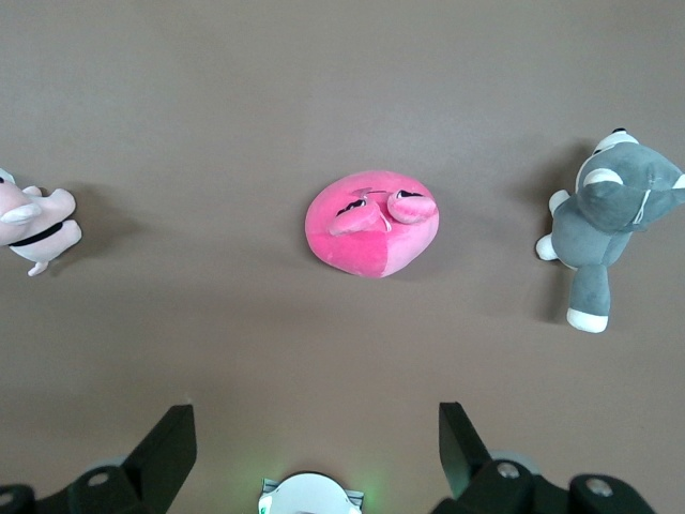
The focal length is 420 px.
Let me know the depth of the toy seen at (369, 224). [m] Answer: 0.48 meters
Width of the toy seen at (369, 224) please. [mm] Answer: 174 millimeters
